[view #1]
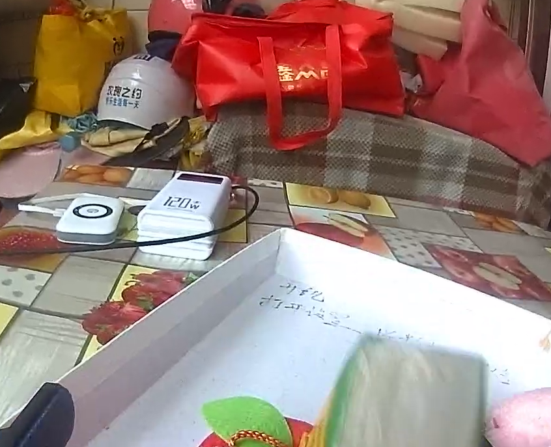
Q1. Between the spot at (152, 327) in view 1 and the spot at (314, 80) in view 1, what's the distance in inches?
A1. 21.8

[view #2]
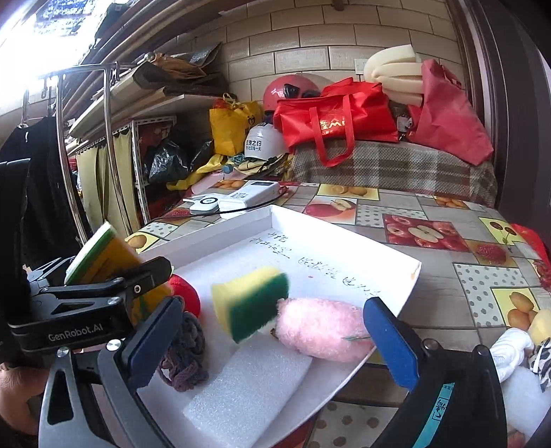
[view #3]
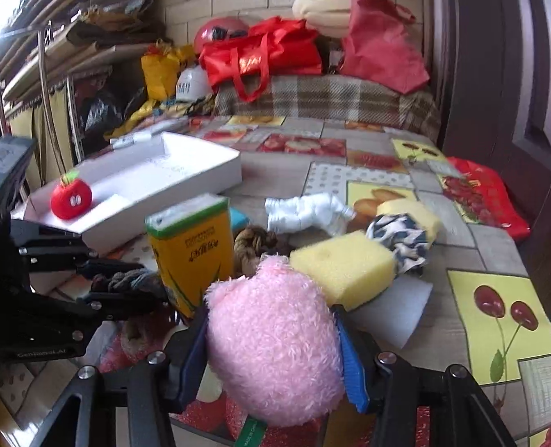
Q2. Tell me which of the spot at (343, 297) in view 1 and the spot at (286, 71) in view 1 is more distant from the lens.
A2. spot at (286, 71) in view 1

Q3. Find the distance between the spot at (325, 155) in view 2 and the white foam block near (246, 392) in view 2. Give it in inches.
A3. 25.9

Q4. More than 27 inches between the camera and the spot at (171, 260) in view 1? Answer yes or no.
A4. no

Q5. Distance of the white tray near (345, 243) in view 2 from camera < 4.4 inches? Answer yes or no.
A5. no

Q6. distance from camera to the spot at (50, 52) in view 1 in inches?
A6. 26.0

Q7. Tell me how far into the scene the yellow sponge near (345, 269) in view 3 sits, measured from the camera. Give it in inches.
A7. 5.2

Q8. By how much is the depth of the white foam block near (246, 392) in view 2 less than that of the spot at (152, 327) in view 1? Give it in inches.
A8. 3.3

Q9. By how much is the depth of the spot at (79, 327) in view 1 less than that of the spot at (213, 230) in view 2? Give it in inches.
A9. 2.7

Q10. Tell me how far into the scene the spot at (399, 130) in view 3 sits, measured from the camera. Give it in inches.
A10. 22.7

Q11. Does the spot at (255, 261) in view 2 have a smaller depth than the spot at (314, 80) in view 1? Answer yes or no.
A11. yes

